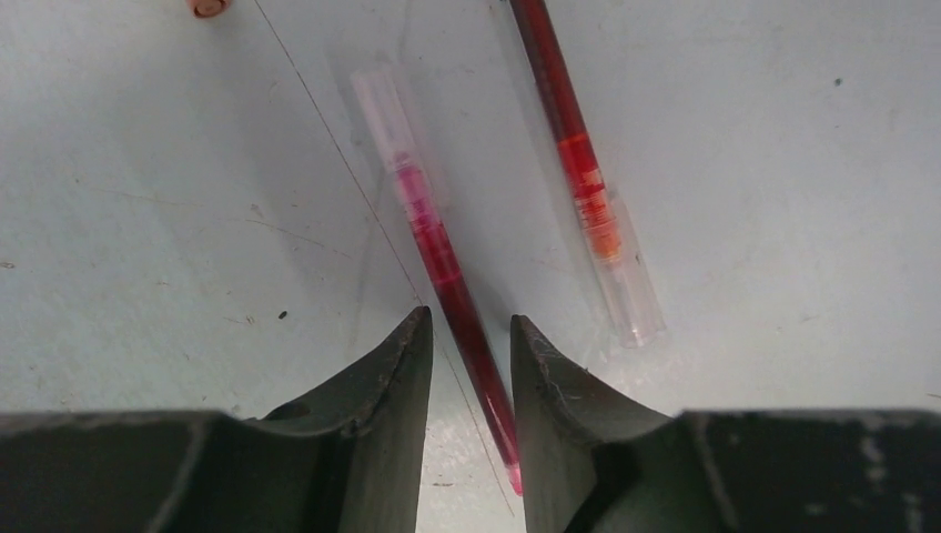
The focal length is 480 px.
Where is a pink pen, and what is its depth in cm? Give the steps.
Location: (374, 83)
Edge pixels: (370, 71), (519, 493)
Size in pixels = √((519 − 370)² + (493 − 71)²) = 448 px
Physical size ≈ 14.2 cm
Depth = focal length × physical size ÷ size in pixels = 480 × 14.2 ÷ 448 = 15.2 cm
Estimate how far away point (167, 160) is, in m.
0.149
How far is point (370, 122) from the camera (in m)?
0.145
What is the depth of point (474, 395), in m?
0.160
